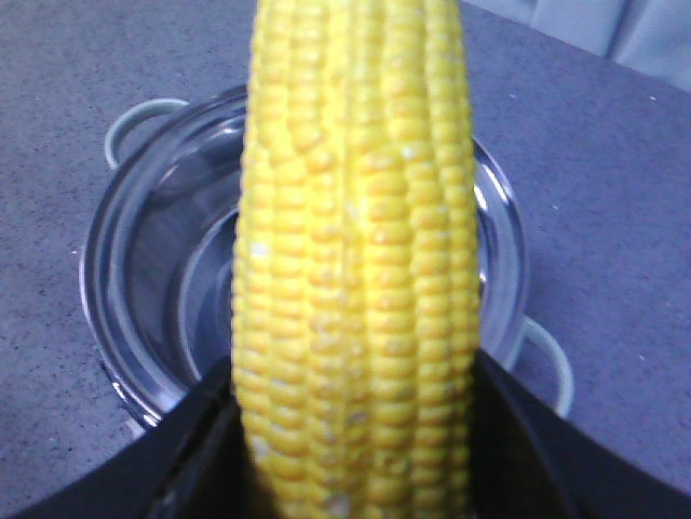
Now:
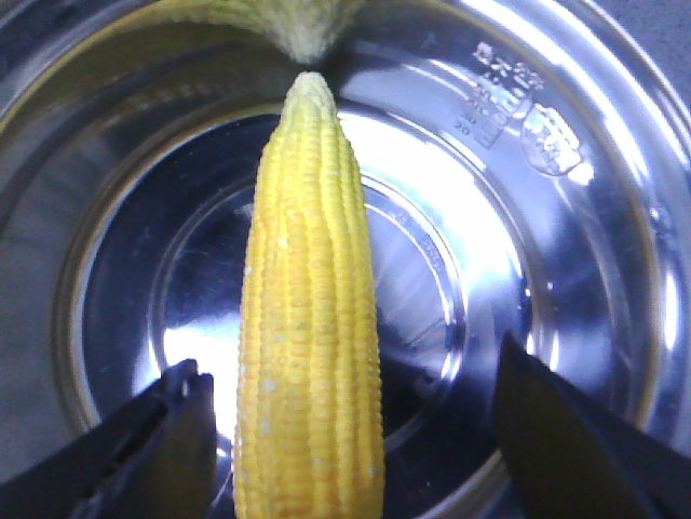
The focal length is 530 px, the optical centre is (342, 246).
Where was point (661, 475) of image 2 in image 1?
on the gripper
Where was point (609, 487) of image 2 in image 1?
on the gripper
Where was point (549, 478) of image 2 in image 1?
on the gripper
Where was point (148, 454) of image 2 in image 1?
on the gripper
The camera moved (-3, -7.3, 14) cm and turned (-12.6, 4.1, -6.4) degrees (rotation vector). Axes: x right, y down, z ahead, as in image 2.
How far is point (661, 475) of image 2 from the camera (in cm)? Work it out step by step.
In image 1: it moves with the camera, so can't triangulate
Depth ≈ 6.8 cm
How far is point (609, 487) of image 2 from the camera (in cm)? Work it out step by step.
In image 1: it moves with the camera, so can't triangulate
Depth ≈ 7.0 cm
